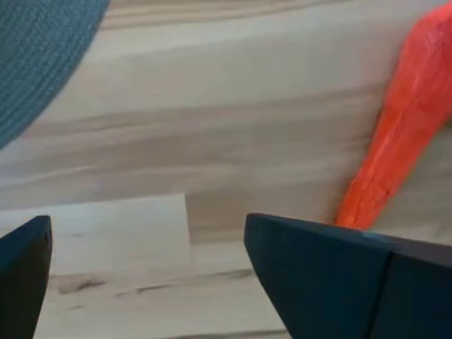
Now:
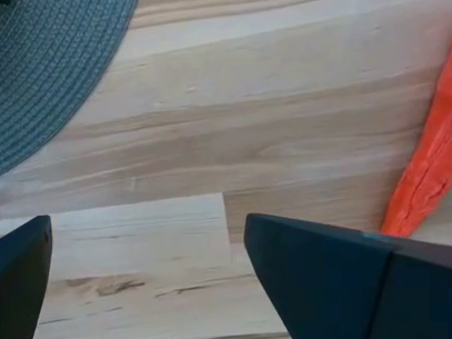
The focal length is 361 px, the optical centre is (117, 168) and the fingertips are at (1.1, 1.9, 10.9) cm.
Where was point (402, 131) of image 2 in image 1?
[352, 140]
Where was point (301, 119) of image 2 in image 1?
[261, 125]
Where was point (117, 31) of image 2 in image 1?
[87, 31]
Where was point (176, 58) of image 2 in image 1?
[143, 61]
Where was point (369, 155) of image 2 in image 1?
[322, 162]
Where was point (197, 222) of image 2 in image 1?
[159, 223]
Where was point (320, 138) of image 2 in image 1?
[278, 144]
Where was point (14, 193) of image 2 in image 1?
out of view
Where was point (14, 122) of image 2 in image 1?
out of view
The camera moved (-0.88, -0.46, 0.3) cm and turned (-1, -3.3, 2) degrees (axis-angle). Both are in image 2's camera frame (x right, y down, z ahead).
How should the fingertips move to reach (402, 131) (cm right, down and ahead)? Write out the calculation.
Same point in image 1: (352, 140)
Lens distortion: small
Corrected for the turn = (352, 140) rotated by (1, 3.3, -2) degrees = (382, 123)
Parallax in x = 382 - 402 = -20 px
Pixels from centre = 382 - 117 = 265 px
Depth = (focal length * move right - pixels from centre * move ahead) / parallax = (361 * (-0.88) - 265 * 0.3) / (-20) = (-317.68 - 79.5) / (-20) = -397.18 / (-20) = 19.9 cm
Right of the camera: about 15.9 cm
Down from the camera: about -2.0 cm
From the fingertips = (right, down, depth) - fingertips = (15.9, -2.0, 19.9) - (1.1, 1.9, 10.9) = (14.8, -3.9, 9.0) cm
Between the fingers? no
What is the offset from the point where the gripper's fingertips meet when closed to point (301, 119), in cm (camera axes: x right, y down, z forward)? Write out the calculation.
Same point in image 1: (261, 125)
Lens distortion: small
Corrected for the turn = (261, 125) rotated by (1, 3.3, -2) degrees = (284, 112)
Parallax in x = 284 - 301 = -17 px
Pixels from centre = 284 - 117 = 167 px
Depth = (focal length * move right - pixels from centre * move ahead) / parallax = (361 * (-0.88) - 167 * 0.3) / (-17) = (-317.68 - 50.1) / (-17) = -367.78 / (-17) = 21.6 cm
Right of the camera = (x - centre x) * depth / focal length = (301 - 117) * 21.6 / 361 = 11.0 cm
Down from the camera = (y - centre y) * depth / focal length = (119 - 168) * 21.6 / 361 = -2.9 cm
From the fingertips = (right, down, depth) - fingertips = (11.0, -2.9, 21.6) - (1.1, 1.9, 10.9) = (9.9, -4.8, 10.7) cm
Between the fingers? no
